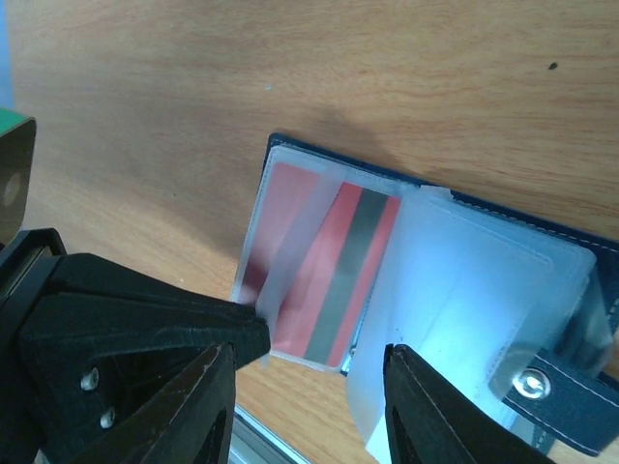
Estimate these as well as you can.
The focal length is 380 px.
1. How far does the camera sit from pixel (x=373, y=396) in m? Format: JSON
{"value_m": 0.15}
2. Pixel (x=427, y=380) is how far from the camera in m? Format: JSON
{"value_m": 0.07}
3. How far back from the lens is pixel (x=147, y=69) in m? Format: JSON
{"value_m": 0.27}
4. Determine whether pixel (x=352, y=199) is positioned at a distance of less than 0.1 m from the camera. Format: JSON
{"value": false}
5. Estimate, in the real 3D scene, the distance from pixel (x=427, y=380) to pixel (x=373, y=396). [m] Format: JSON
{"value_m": 0.09}
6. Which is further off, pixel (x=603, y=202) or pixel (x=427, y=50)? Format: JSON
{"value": "pixel (x=427, y=50)"}
